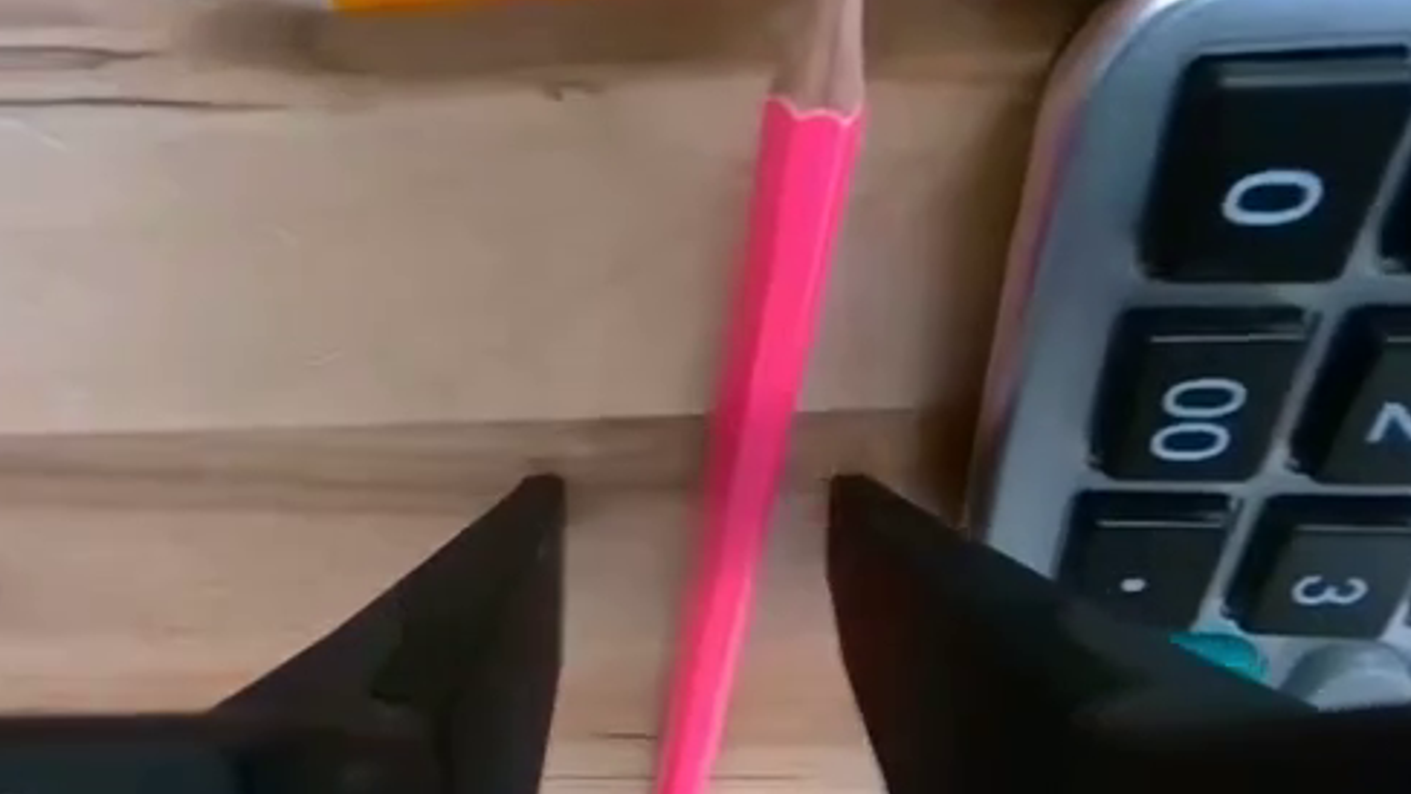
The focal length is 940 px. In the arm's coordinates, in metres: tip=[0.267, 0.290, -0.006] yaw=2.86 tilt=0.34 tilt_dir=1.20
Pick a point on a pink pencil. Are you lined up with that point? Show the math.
Pink pencil: at (760, 412)
Going straight down, the gripper lands at: (709, 514)
Error right in the image ≈ 0.003 m
Error up in the image ≈ 0.022 m
Image right, in the arm's axes = (cos(yaw), sin(yaw)) = (cos(2.86), sin(2.86)) = (-0.961, 0.278)
Image up, in the arm's axes = (-sin(yaw), cos(yaw)) = (-0.278, -0.961)
Move = error right × image right + error up × image up = 0.003 × (-0.961, 0.278) + 0.022 × (-0.278, -0.961) = (-0.009, -0.020) m
Target = tip + move = (0.267, 0.290) + (-0.009, -0.020) = (0.258, 0.270) m
Length of the move = √((-0.009)² + (-0.020)²) = 0.022 m
Lined up (within 0.02 m)? 0.022 ≥ 0.02, so no
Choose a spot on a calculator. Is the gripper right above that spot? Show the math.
Calculator: at (1296, 268)
Going straight down, the gripper lands at: (709, 514)
Error right in the image ≈ 0.046 m
Error up in the image ≈ 0.039 m
Image right, in the arm's axes = (cos(yaw), sin(yaw)) = (cos(2.86), sin(2.86)) = (-0.961, 0.278)
Image up, in the arm's axes = (-sin(yaw), cos(yaw)) = (-0.278, -0.961)
Move = error right × image right + error up × image up = 0.046 × (-0.961, 0.278) + 0.039 × (-0.278, -0.961) = (-0.055, -0.025) m
Target = tip + move = (0.267, 0.290) + (-0.055, -0.025) = (0.212, 0.265) m
Length of the move = √((-0.055)² + (-0.025)²) = 0.060 m
Lined up (within 0.02 m)? 0.060 ≥ 0.02, so no
